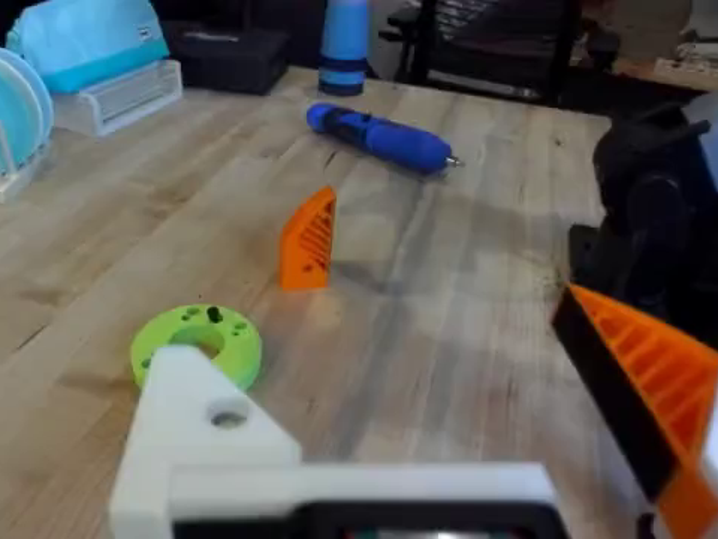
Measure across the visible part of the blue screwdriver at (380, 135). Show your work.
True size ≈ 20.9 cm
Edge pixels: (309, 110), (460, 165)
Size in the image = √((460 - 309)² + (165 - 110)²) = 161 px
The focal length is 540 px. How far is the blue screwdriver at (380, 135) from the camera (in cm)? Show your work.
Distance from the camera = focal length × true size / size in the image = 540 × 20.9 / 161 = 70.1 cm
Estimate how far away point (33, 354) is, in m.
0.387
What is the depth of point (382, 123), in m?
0.666
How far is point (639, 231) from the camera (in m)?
0.393
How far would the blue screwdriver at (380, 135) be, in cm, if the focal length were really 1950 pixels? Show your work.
Distance from the camera = focal length × true size / size in the image = 1950 × 20.9 / 161 = 253.1 cm
